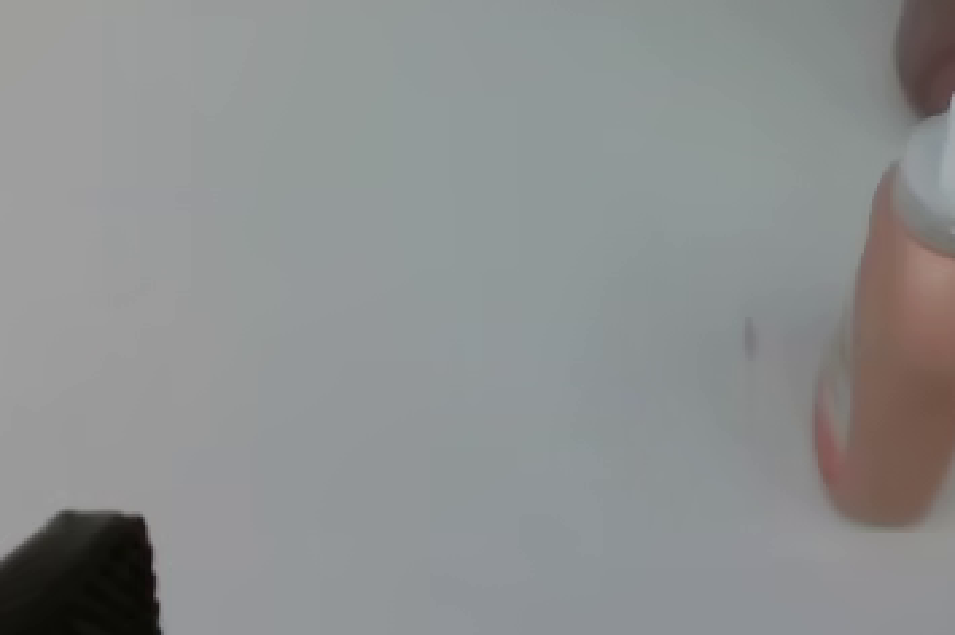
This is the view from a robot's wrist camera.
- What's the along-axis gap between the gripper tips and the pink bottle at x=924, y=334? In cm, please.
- 19.0 cm
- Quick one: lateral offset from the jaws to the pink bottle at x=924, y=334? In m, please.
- 0.060 m to the right
